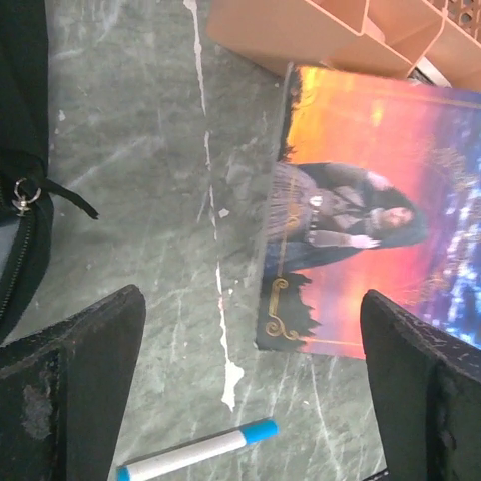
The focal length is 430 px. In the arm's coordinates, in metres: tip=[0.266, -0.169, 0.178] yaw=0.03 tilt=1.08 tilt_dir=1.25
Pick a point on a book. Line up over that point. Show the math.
Book: pixel (440, 182)
Where the gripper would land: (123, 286)
Error right in the image ≈ 0.117 m
Error up in the image ≈ 0.056 m
Image right, in the arm's axes = (cos(yaw), sin(yaw)) = (cos(0.03), sin(0.03)) = (1.000, 0.030)
Image up, in the arm's axes = (-sin(yaw), cos(yaw)) = (-0.030, 1.000)
Move = error right * image right + error up * image up = 0.117 * (1.000, 0.030) + 0.056 * (-0.030, 1.000) = (0.115, 0.060) m
New position = tip + move = (0.266, -0.169) + (0.115, 0.060) = (0.381, -0.109) m
Distance to move = sqrt(0.115^2 + 0.060^2) = 0.130 m
Lined up already (within 0.02 m)? 0.130 >= 0.02, so no
